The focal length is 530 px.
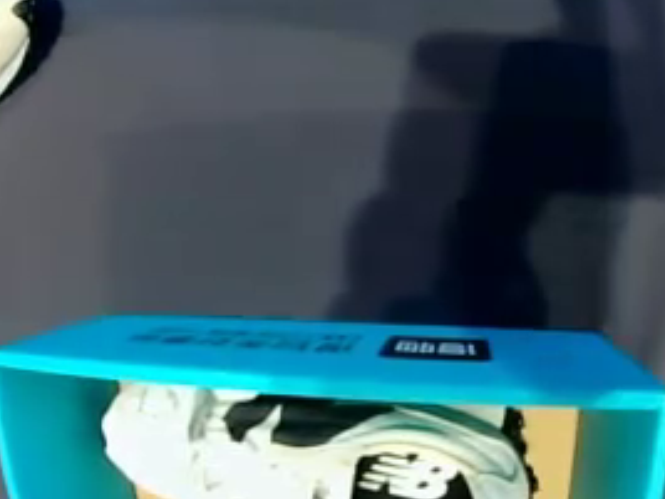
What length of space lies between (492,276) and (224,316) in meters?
0.19

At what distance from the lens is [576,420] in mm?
313

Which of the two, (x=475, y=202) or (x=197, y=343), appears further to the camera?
(x=475, y=202)

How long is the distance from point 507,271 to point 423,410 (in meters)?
0.11

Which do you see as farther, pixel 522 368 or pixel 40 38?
pixel 40 38

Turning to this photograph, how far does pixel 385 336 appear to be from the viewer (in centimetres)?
29.7

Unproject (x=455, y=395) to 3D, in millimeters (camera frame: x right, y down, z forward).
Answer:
(48, 58, 197)

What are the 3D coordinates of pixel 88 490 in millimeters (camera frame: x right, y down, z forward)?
(-199, 172, 344)

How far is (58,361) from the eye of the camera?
0.25 metres

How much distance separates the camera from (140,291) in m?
0.39

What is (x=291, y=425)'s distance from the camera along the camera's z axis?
0.28 meters

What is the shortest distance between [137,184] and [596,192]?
33.1 cm

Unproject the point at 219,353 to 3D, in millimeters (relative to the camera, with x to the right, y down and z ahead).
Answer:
(-59, 51, 261)

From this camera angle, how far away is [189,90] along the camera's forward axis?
0.38m

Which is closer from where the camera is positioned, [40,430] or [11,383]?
[11,383]

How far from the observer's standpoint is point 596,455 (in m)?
0.26

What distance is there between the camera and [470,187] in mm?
330

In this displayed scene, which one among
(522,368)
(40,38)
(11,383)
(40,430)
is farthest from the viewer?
(40,38)

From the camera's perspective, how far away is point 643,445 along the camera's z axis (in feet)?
0.63

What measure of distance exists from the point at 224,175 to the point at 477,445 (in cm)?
24.8

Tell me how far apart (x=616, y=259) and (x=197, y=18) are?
355 millimetres

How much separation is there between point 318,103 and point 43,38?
0.978 ft

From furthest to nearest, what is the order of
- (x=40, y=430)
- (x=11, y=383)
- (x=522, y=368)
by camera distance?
(x=40, y=430) → (x=11, y=383) → (x=522, y=368)
